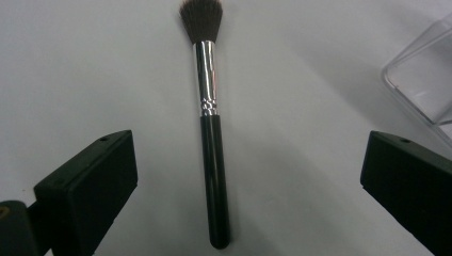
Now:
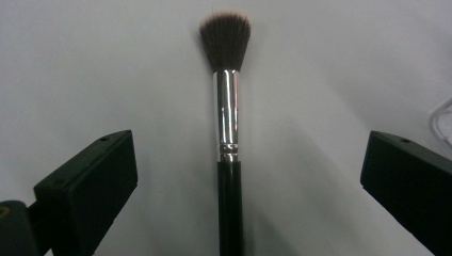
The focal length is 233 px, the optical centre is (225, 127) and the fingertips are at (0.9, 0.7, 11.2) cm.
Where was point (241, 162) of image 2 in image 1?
[221, 119]
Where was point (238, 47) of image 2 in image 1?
[211, 20]
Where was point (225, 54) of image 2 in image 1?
[201, 27]
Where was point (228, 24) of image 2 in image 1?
[201, 2]
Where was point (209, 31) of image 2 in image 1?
[187, 10]
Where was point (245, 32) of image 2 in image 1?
[217, 8]
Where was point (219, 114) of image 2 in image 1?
[198, 78]
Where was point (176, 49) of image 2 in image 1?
[161, 30]
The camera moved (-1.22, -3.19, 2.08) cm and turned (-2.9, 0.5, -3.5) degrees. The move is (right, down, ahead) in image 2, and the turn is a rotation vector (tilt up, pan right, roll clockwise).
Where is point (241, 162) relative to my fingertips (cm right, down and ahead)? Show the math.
Same point in image 1: (221, 119)
Lens distortion: small
With the camera's turn undone = (221, 119) rotated by (2.9, -0.5, 3.5) degrees = (220, 107)
Parallax in y = 107 − 162 = -55 px
Pixels from centre = 107 − 127 = -20 px
Depth = (focal length × move down − pixels from centre × move ahead) ÷ parallax = (233 × (-3.19) − (-20) × 2.08) ÷ (-55) = (-743.27 − (-41.6)) ÷ (-55) = -701.67 ÷ (-55) = 12.8 cm
Right of the camera = (x − centre x) × depth ÷ focal length = (241 − 225) × 12.8 ÷ 233 = 0.9 cm
Down from the camera = (y − centre y) × depth ÷ focal length = (162 − 127) × 12.8 ÷ 233 = 1.9 cm
From the fingertips = (right, down, depth) − fingertips = (0.9, 1.9, 12.8) − (0.9, 0.7, 11.2) = (0.0, 1.2, 1.6) cm
Between the fingers? maybe
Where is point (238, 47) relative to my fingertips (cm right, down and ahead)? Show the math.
Same point in image 1: (211, 20)
Lens distortion: small
With the camera's turn undone = (211, 20) rotated by (2.9, -0.5, 3.5) degrees = (216, 5)
Parallax in y = 5 − 47 = -42 px
Pixels from centre = 5 − 127 = -122 px
Depth = (focal length × move down − pixels from centre × move ahead) ÷ parallax = (233 × (-3.19) − (-122) × 2.08) ÷ (-42) = (-743.27 − (-253.76)) ÷ (-42) = -489.51 ÷ (-42) = 11.7 cm
Right of the camera = (x − centre x) × depth ÷ focal length = (238 − 225) × 11.7 ÷ 233 = 0.7 cm
Down from the camera = (y − centre y) × depth ÷ focal length = (47 − 127) × 11.7 ÷ 233 = -4.0 cm
From the fingertips = (right, down, depth) − fingertips = (0.7, -4.0, 11.7) − (0.9, 0.7, 11.2) = (-0.2, -4.7, 0.5) cm
Between the fingers? no
